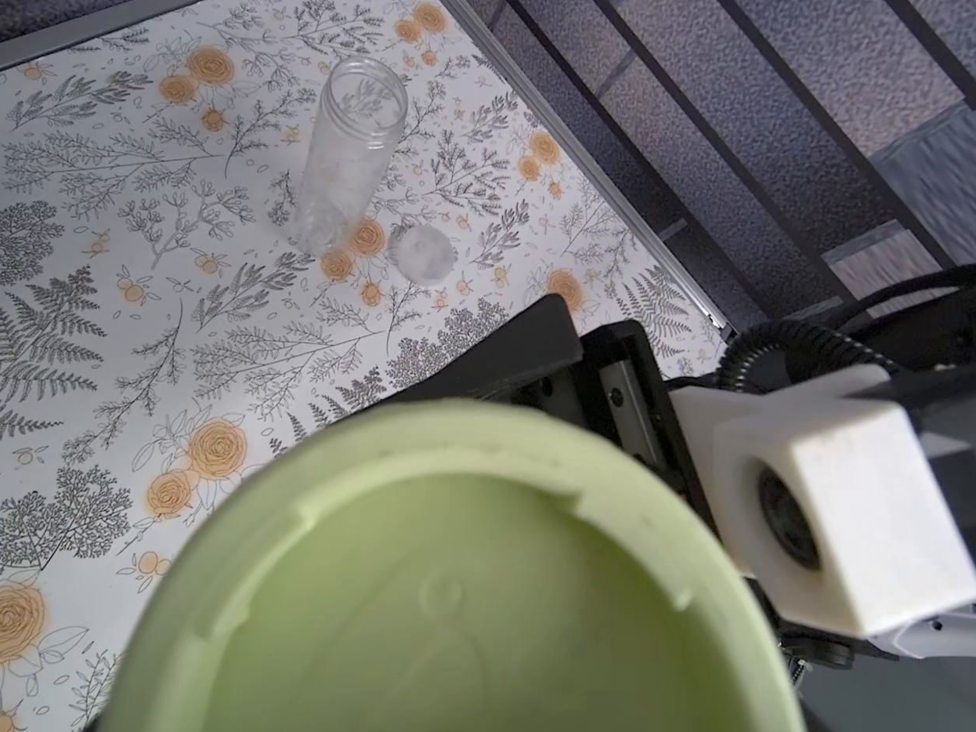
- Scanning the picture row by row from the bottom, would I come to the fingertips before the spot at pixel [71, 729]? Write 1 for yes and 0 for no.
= 0
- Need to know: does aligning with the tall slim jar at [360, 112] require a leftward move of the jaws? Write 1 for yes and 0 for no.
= 1
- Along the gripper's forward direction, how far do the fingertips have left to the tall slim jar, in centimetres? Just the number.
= 28
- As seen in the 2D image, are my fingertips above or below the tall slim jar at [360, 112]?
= below
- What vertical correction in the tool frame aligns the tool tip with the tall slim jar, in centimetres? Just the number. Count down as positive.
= -5
